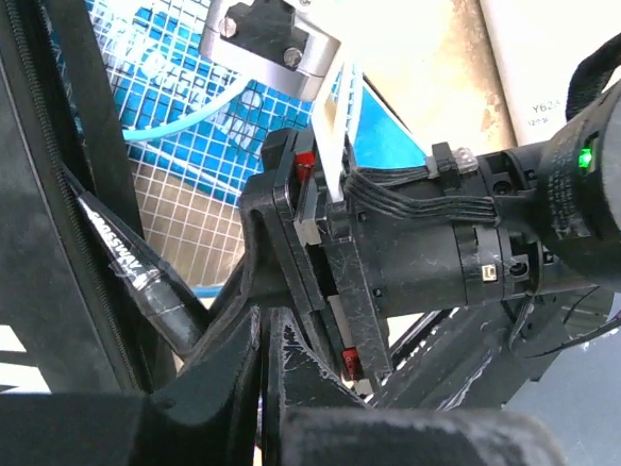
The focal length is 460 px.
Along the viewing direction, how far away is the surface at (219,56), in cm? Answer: 13.3
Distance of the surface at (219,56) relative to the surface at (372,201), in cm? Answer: 7.0
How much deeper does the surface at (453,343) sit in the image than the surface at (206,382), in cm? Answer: 31.0
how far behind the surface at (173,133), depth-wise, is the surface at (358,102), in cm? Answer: 5.5
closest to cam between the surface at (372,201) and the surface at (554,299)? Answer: surface at (372,201)
